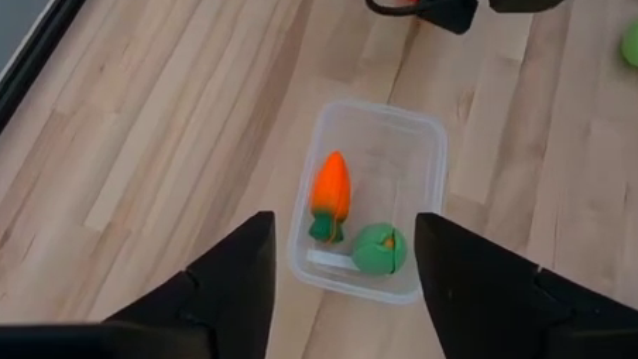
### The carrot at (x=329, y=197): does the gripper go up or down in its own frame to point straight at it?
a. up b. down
b.

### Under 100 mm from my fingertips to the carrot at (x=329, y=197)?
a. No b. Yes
a.

